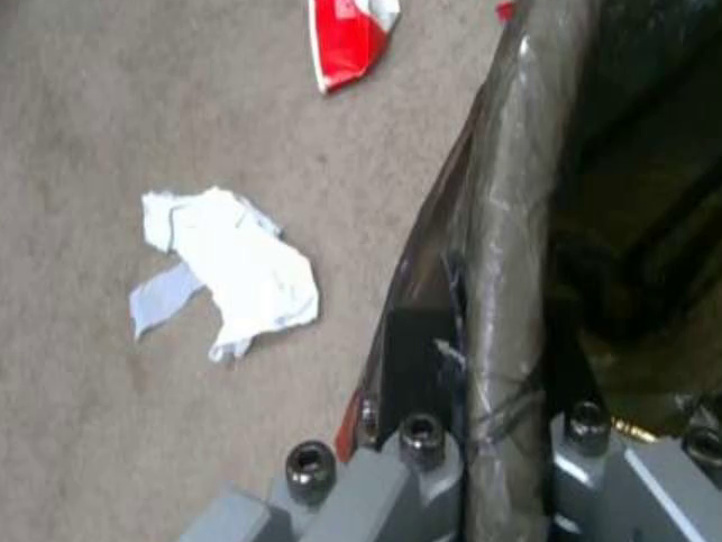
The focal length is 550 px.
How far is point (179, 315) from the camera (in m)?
0.548
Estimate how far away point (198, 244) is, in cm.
55.9
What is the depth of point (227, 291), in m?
0.539
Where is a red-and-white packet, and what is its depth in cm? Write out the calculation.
Position in the image: (352, 0)
Edge pixels: (309, 10), (398, 8)
Size in pixels = sqrt((398 - 309)^2 + (10 - 8)^2) = 89 px
Physical size ≈ 10.4 cm
Distance from the camera = focal length * physical size / size in pixels = 550 * 10.4 / 89 = 64.3 cm
